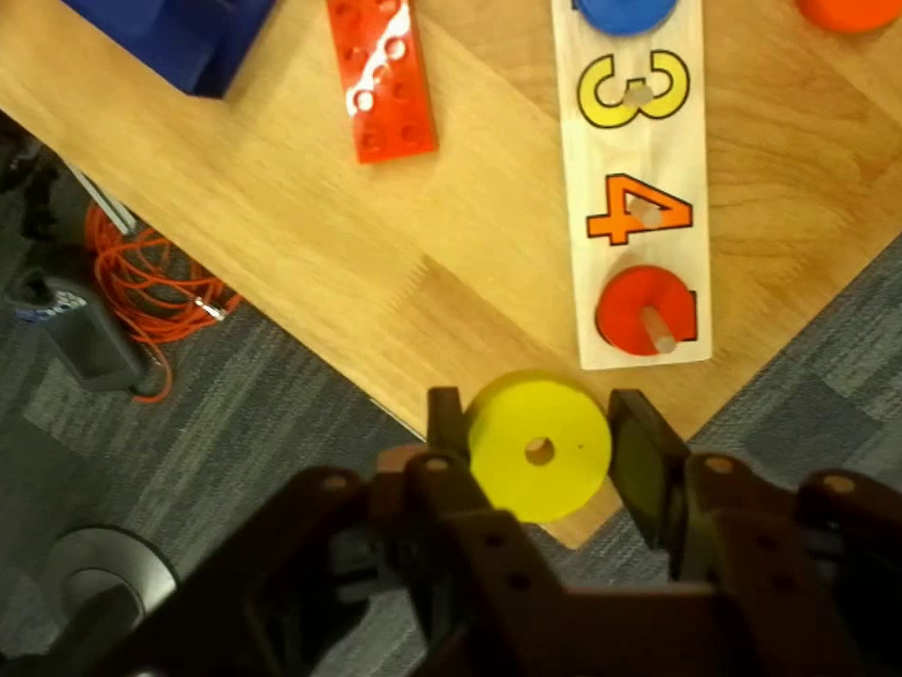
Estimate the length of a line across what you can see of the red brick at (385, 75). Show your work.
Actual size ≈ 3.3 cm
Opposite edges: (341, 83), (424, 68)
Apparent size = √((424 − 341)² + (83 − 68)²) = 84 px
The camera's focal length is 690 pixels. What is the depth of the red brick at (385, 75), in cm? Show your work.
Distance from the camera = focal length × actual size ÷ apparent size = 690 × 3.3 ÷ 84 = 27.1 cm
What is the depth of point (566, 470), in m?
0.170
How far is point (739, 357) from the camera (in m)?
0.296
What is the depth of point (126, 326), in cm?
130.2
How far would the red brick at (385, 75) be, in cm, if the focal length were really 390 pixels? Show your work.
Distance from the camera = focal length × actual size ÷ apparent size = 390 × 3.3 ÷ 84 = 15.3 cm
